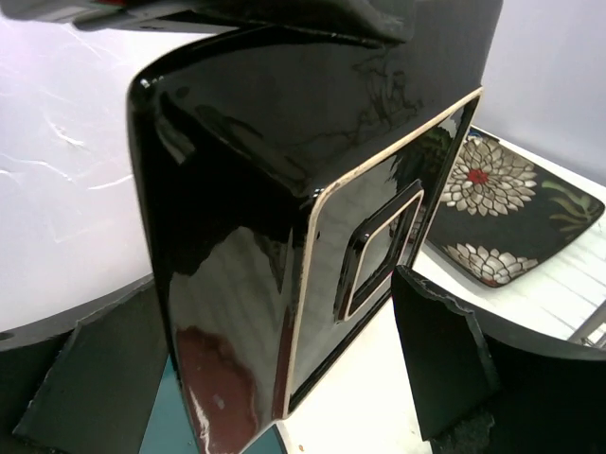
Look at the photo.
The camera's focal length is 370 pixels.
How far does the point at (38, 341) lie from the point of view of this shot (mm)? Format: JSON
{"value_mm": 70}
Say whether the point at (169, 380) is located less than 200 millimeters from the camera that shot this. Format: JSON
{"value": false}
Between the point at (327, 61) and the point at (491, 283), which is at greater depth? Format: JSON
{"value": "point at (491, 283)"}
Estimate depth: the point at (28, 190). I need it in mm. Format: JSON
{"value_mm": 339}
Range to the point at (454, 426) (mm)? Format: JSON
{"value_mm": 92}
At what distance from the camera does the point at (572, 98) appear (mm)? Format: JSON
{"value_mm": 455}
